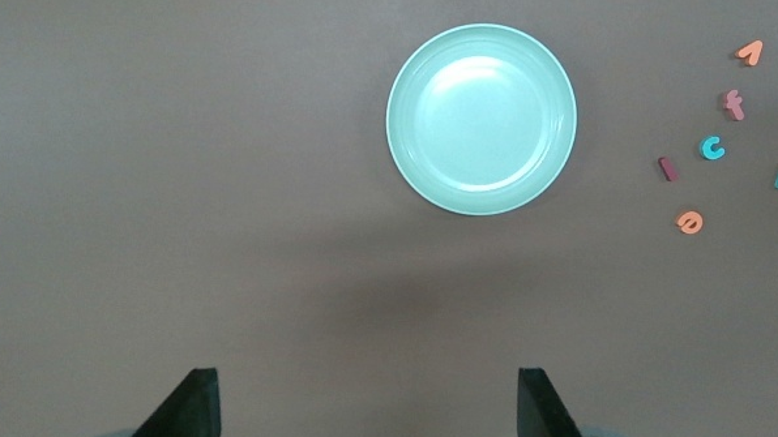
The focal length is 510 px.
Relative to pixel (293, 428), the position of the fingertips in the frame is higher.
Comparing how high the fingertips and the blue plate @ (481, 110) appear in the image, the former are lower.
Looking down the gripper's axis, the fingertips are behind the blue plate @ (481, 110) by 38.8 centimeters.
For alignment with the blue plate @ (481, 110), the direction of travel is right.
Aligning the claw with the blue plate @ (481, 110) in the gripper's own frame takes 9.4 centimeters to the right and 11.2 centimeters up.
